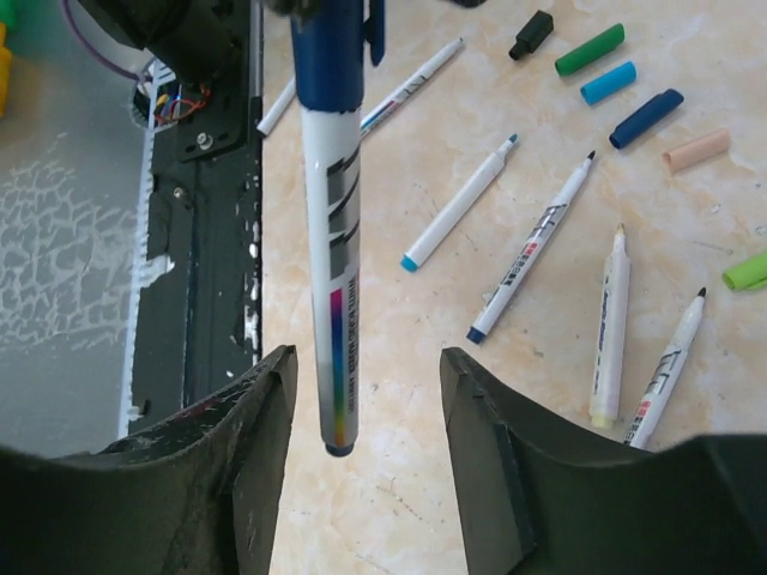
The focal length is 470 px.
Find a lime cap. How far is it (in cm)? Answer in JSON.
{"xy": [749, 270], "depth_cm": 23.0}
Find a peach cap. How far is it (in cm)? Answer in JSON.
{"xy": [696, 149], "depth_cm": 25.5}
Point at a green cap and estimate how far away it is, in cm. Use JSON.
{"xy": [589, 48], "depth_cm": 29.0}
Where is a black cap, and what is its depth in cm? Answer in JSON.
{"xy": [532, 32], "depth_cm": 30.9}
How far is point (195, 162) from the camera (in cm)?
41.2
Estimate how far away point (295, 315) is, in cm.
33.6
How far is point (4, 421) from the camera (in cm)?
41.6
